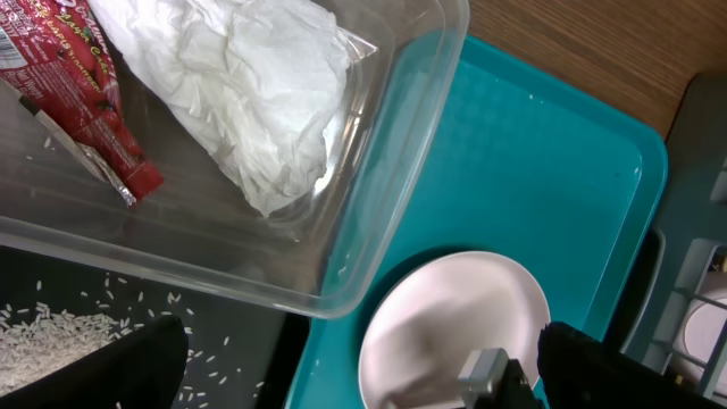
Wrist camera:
**How far forward until the jaws are level with the red snack wrapper? Measure in inches. Use a full sentence.**
The axial distance from the jaws to the red snack wrapper is 5.3 in.

**How far forward until the jaws are level with the large teal tray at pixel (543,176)? Measure in inches. Use a full sentence.**
The axial distance from the jaws to the large teal tray is 9.7 in.

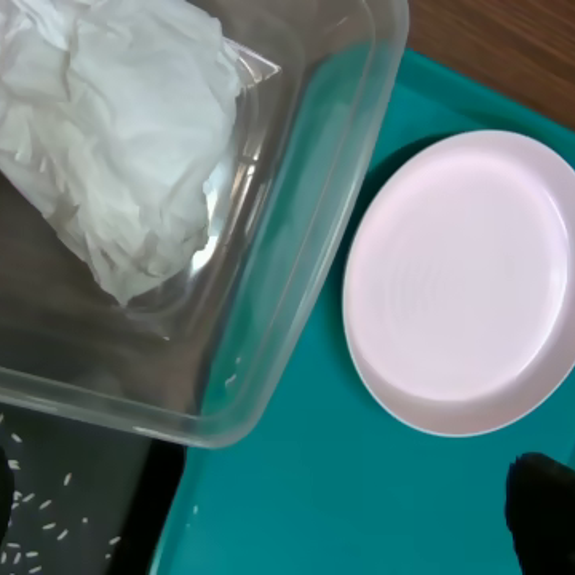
**How far forward until the jaws are level with the large teal tray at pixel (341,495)? Measure in inches. Use a full sentence.**
The axial distance from the jaws to the large teal tray is 6.7 in.

